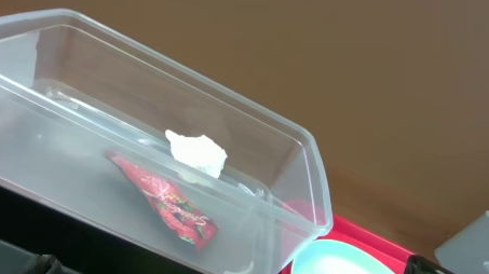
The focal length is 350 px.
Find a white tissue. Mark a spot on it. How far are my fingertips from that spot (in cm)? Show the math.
Where the fingertips would meet: at (232, 273), depth ≈ 9.5 cm
White tissue: at (197, 152), depth ≈ 37.6 cm
Forward = object depth - fingertip depth = 37.6 - 9.5 = 28.1 cm
Right of the fingertips ≈ -4.0 cm
Down from the fingertips ≈ -3.1 cm
Total distance = sqrt(forward^2 + right^2 + down^2) = sqrt(28.1^2 + (-4.0)^2 + (-3.1)^2) = 28.6 cm
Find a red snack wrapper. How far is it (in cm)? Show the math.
Position in the image: (194, 228)
Edge pixels: (121, 157), (209, 241)
Size in the image = sqrt((209 - 121)^2 + (241 - 157)^2) = 122 px
Actual size ≈ 9.6 cm
Distance = focal length * actual size / size in the image = 350 * 9.6 / 122 = 27.5 cm
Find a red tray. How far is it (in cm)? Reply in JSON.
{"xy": [348, 233], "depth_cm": 46.7}
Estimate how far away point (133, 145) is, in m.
0.241
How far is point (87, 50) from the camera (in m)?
0.391
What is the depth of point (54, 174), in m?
0.270
